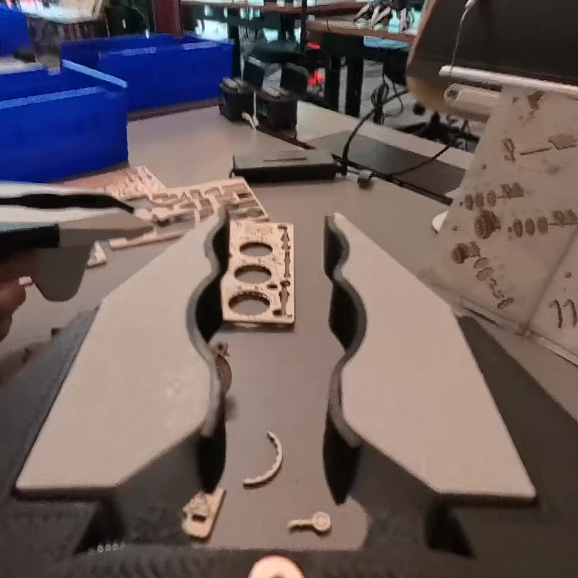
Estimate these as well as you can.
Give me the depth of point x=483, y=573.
Depth: 0.054 m.
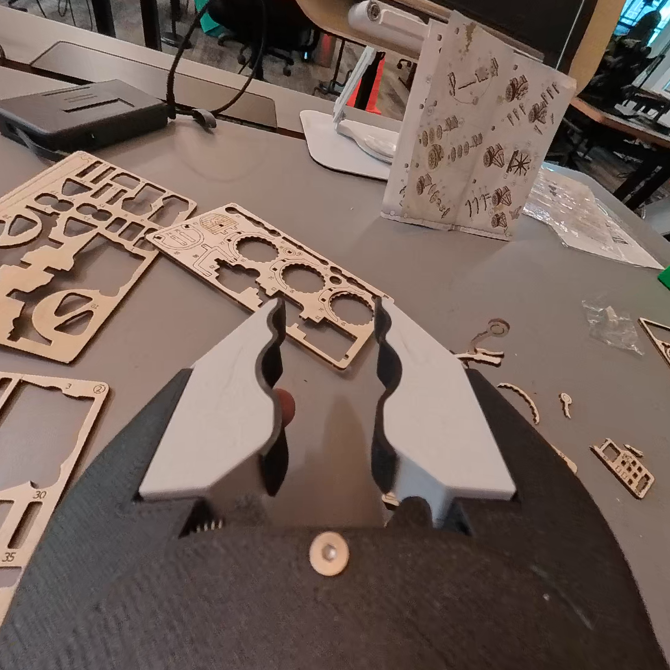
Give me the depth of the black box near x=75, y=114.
Depth: 0.267 m.
